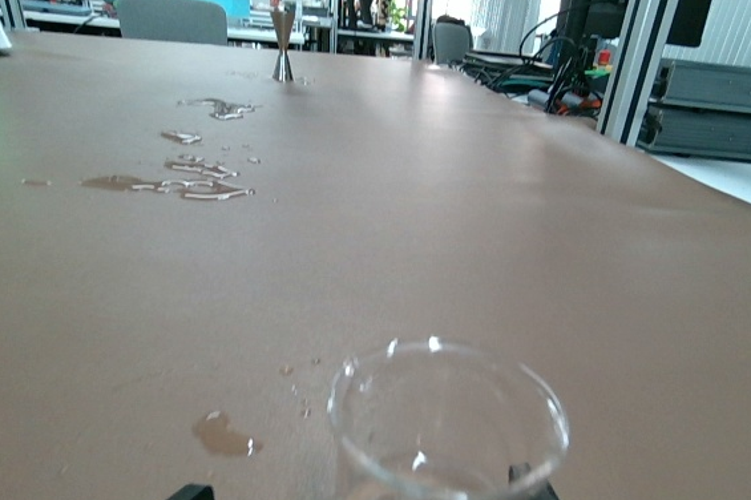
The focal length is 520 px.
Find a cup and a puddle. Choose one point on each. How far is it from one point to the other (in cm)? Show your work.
Cup: at (432, 416), depth ≈ 19.5 cm
Puddle: at (214, 430), depth ≈ 17.9 cm
Offset across the image ≈ 7.7 cm
Depth offset = 19.5 − 17.9 = 1.6 cm
Straight-line distance = √(offset across the image² + depth offset²) = √(7.7² + 1.6²) = 7.9 cm
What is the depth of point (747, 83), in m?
0.693
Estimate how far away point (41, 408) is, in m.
0.180
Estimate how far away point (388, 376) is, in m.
0.213
